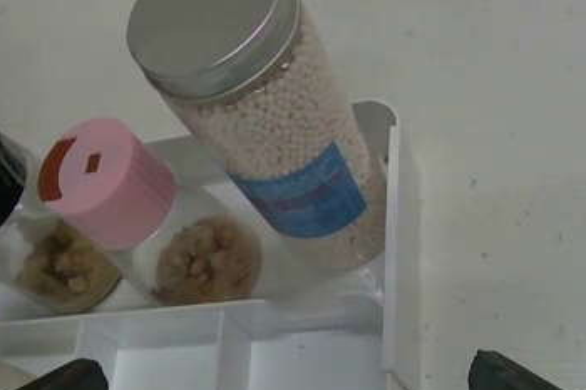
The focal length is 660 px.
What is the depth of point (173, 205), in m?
0.282
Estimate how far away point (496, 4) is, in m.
0.367
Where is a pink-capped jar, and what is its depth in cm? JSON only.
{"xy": [102, 171], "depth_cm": 26.1}
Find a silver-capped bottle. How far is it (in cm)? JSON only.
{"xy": [253, 104], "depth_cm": 21.8}
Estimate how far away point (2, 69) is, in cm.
51.2
